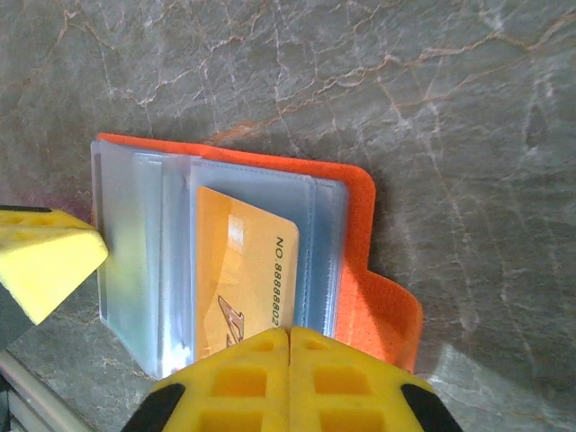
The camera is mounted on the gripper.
Work out how far the gold card located at x=241, y=261 is from the camera's viewpoint. A rough figure will do. Write numbers in words. Eleven centimetres.
Is the point at x=40, y=365 nearer the camera than the point at x=539, y=346, or is it the reverse? The point at x=539, y=346.
Depth to the point at x=95, y=274, please. A rough figure will do. Write numbers in words. Twenty centimetres.
depth from camera for the point at x=229, y=339
A rough figure will do. Write numbers in words. Eleven centimetres.
